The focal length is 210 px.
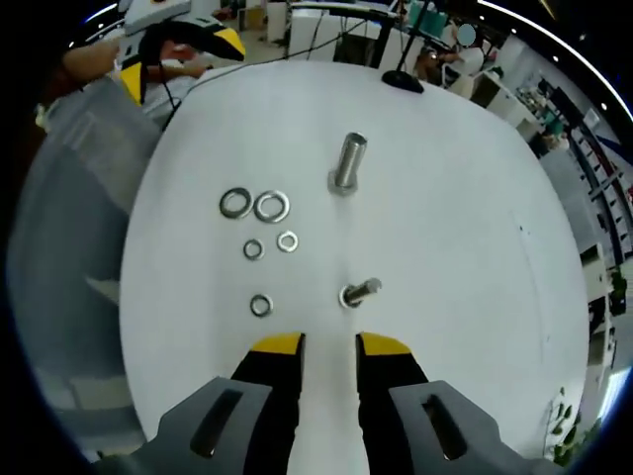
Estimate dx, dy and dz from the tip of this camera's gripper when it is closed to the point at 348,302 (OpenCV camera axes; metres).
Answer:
(0.016, -0.012, 0.040)

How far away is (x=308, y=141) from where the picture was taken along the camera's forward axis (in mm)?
236

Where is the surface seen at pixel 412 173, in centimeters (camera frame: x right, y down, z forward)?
(11.3, -8.7, 24.1)

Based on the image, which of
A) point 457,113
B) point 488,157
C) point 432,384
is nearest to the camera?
point 432,384

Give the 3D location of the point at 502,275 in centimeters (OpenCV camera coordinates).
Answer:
(24.4, 4.6, 20.6)

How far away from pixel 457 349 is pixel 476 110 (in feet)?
2.241

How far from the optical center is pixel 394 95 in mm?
330

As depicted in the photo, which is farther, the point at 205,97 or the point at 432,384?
the point at 205,97

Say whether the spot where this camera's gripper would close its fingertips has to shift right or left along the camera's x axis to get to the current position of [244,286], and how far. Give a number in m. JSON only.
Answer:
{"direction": "left", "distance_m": 0.070}

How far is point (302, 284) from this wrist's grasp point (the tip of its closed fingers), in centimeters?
5.7

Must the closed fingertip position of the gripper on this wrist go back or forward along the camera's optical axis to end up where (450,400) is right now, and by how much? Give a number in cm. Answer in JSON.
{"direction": "back", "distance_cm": 8.3}

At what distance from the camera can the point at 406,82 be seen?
34.5cm

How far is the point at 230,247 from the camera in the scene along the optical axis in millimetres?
173

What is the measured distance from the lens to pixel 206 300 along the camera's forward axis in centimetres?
15.2

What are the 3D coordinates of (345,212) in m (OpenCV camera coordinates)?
(0.021, -0.029, 0.203)

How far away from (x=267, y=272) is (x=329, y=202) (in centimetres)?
9.1

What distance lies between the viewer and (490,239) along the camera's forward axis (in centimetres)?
22.4

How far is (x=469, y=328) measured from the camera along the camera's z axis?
0.173 m

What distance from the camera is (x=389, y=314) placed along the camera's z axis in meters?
0.170

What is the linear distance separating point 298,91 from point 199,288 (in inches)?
12.91

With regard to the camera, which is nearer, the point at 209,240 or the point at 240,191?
the point at 209,240

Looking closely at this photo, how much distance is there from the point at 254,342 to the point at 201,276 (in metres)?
0.073

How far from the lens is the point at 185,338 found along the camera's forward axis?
0.136 metres

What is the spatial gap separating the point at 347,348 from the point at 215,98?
40.7 cm

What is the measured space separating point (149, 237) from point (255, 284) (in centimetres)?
13.2

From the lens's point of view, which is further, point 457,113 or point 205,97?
point 457,113

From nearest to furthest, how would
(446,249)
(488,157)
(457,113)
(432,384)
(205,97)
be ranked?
(432,384) < (446,249) < (205,97) < (488,157) < (457,113)
